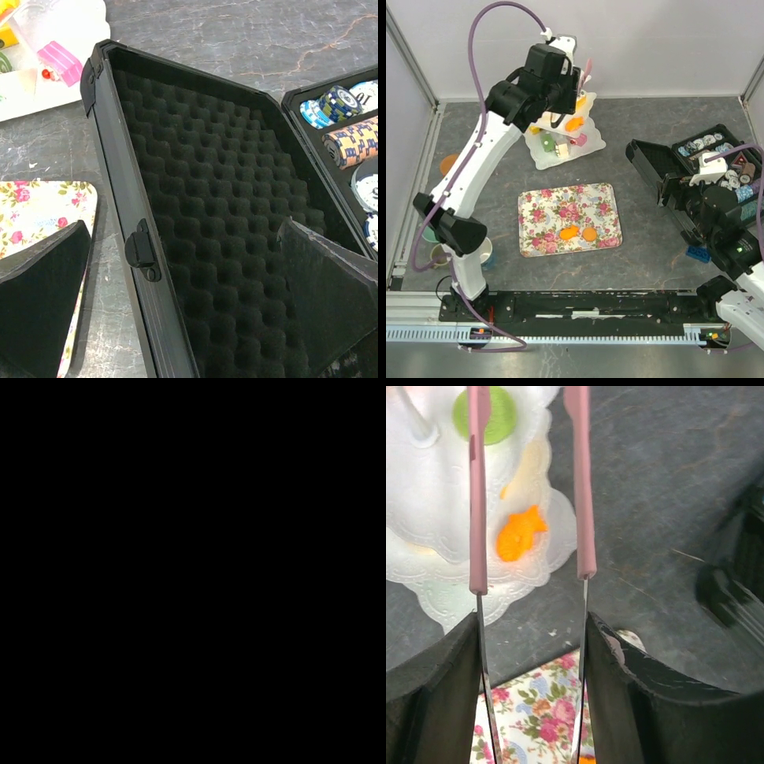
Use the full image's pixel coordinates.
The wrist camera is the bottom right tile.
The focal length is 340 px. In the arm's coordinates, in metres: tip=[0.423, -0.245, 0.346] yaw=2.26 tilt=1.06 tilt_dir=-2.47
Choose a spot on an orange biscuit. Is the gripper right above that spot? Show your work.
Orange biscuit: at (521, 533)
Spot straight below the gripper: (531, 630)
Gap right in the picture ~ -0.010 m
Gap up in the picture ~ 0.094 m
Picture right, in the arm's axes = (cos(yaw), sin(yaw)) = (cos(2.26), sin(2.26)) = (-0.636, 0.772)
Picture up, in the arm's axes = (-sin(yaw), cos(yaw)) = (-0.772, -0.636)
Move = gap right * picture right + gap up * picture up = -0.010 * (-0.636, 0.772) + 0.094 * (-0.772, -0.636) = (-0.066, -0.068) m
Target = tip + move = (0.423, -0.245) + (-0.066, -0.068) = (0.357, -0.313) m
Distance to move = sqrt((-0.066)**2 + (-0.068)**2) = 0.095 m
Lined up (within 0.02 m)? 0.095 >= 0.02, so no
